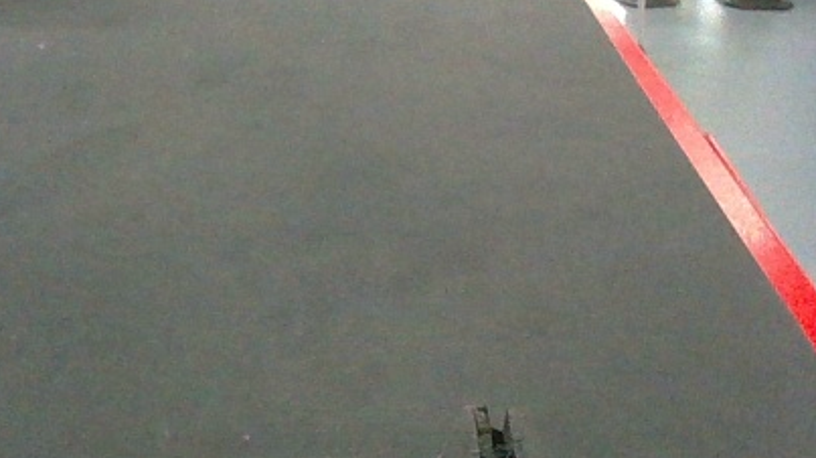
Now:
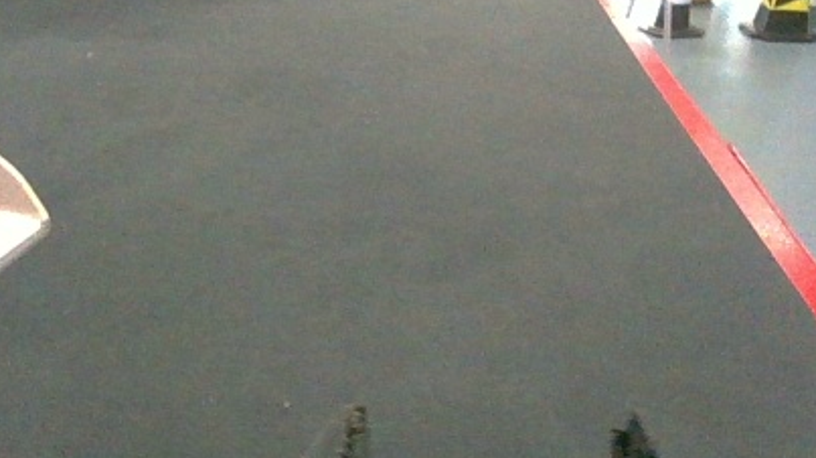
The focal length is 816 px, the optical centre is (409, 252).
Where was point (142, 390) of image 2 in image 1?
[92, 425]
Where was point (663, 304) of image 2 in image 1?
[640, 313]
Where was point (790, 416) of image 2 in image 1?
[774, 436]
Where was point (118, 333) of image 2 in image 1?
[67, 360]
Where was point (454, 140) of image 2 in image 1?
[423, 134]
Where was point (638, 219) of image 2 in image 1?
[614, 218]
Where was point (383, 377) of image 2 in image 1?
[349, 404]
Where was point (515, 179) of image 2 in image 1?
[486, 176]
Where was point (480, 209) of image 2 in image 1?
[451, 211]
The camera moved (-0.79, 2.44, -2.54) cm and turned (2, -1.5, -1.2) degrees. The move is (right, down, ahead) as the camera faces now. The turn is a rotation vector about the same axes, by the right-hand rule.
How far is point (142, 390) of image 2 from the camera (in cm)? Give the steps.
Same point in image 1: (92, 425)
Lens distortion: small
With the camera's turn undone = (92, 425) rotated by (-2, 1.5, 1.2) degrees = (110, 447)
Parallax in y = 447 - 390 = 57 px
Pixels from centre = 447 - 252 = 195 px
Depth = (focal length × move down - pixels from centre × move ahead) / parallax = (816 × 2.44 - 195 × (-2.54)) / 57 = (1991.04 - (-495.3)) / 57 = 2486.34 / 57 = 43.6 cm
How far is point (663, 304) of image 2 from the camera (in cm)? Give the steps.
Same point in image 1: (640, 313)
Lens distortion: small
With the camera's turn undone = (640, 313) rotated by (-2, 1.5, 1.2) degrees = (662, 347)
Parallax in y = 347 - 304 = 43 px
Pixels from centre = 347 - 252 = 95 px
Depth = (focal length × move down - pixels from centre × move ahead) / parallax = (816 × 2.44 - 95 × (-2.54)) / 43 = (1991.04 - (-241.3)) / 43 = 2232.34 / 43 = 51.9 cm
